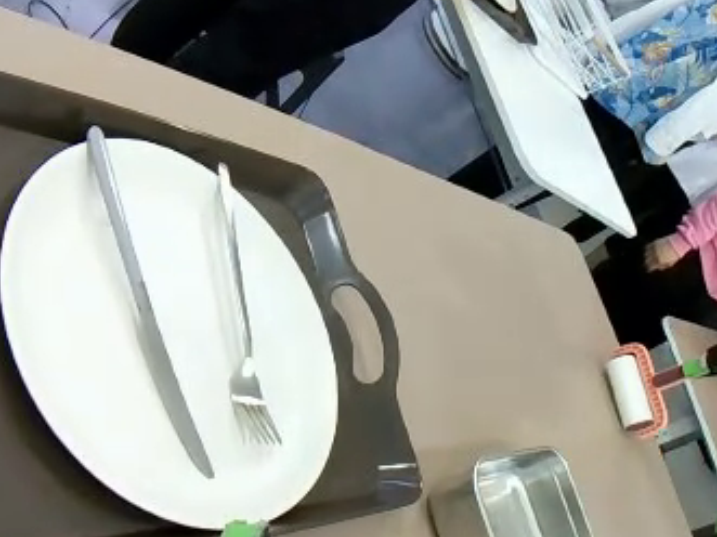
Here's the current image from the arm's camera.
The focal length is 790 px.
the plate located at (63, 310) z distance from camera: 419 mm
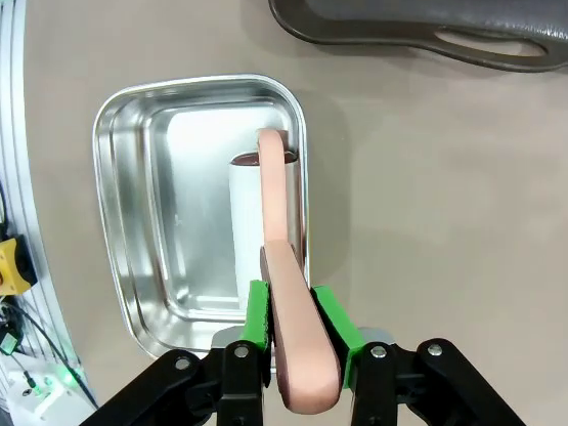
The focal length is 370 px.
the pan located at (167, 218) z distance from camera: 268 mm
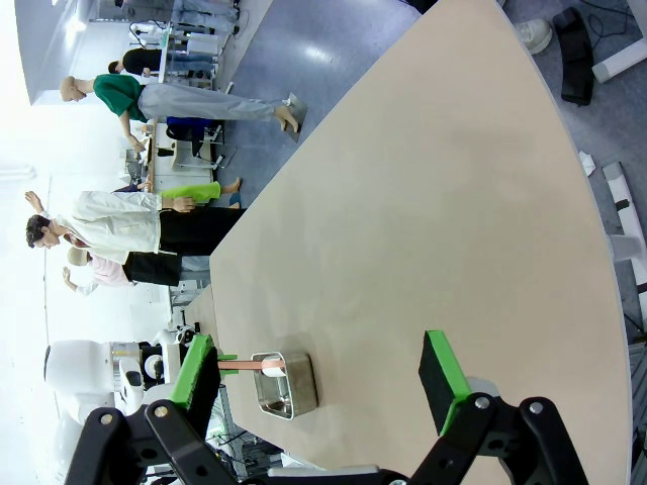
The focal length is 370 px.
the spot at (368, 395) z distance from camera: 496 mm
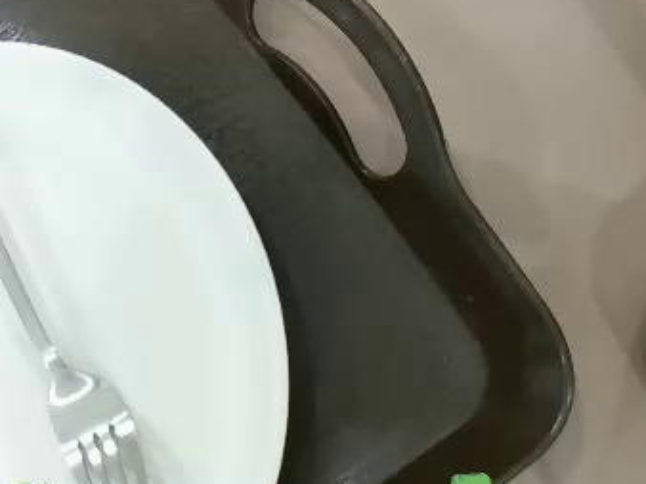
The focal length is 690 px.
the fork located at (21, 303) z distance from camera: 226 mm
